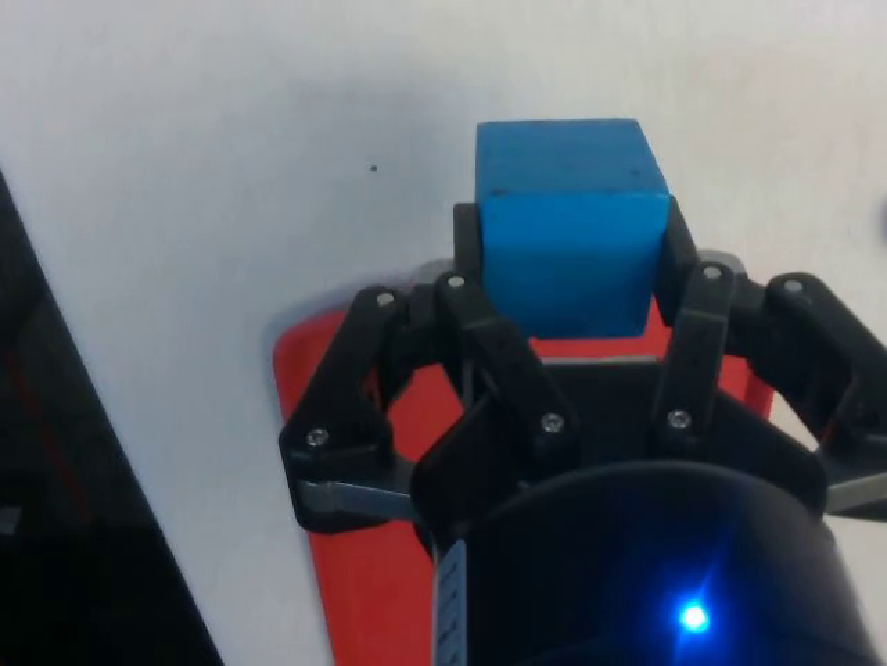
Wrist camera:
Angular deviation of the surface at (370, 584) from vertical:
89 degrees
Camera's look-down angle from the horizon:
56 degrees
